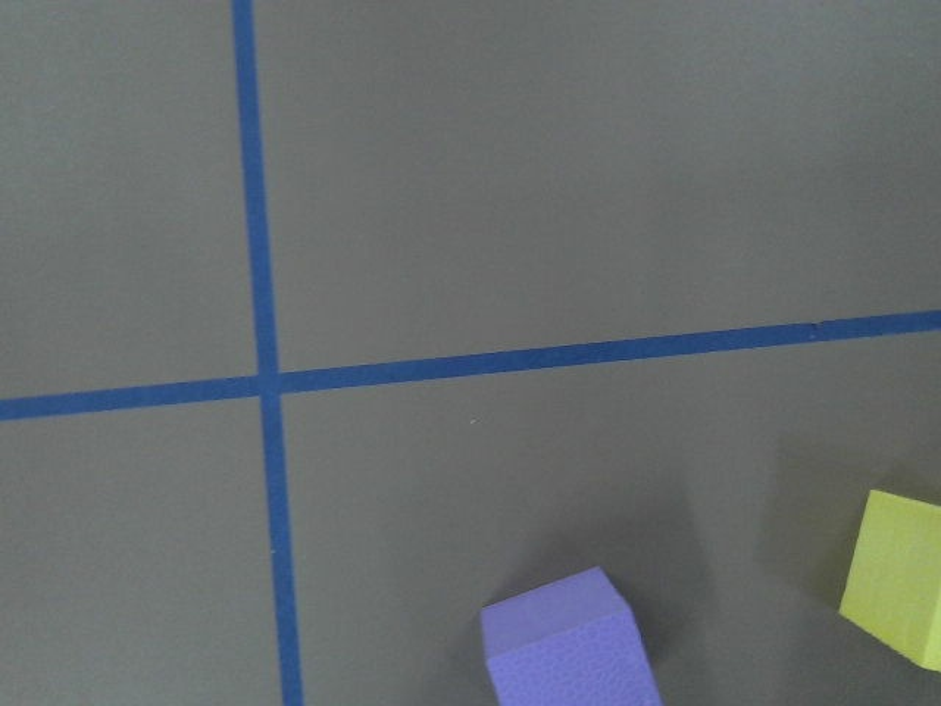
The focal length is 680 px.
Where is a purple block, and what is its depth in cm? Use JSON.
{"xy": [563, 646], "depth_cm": 27.2}
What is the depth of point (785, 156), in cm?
33.7
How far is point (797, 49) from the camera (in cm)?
33.7
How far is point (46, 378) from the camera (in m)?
0.327
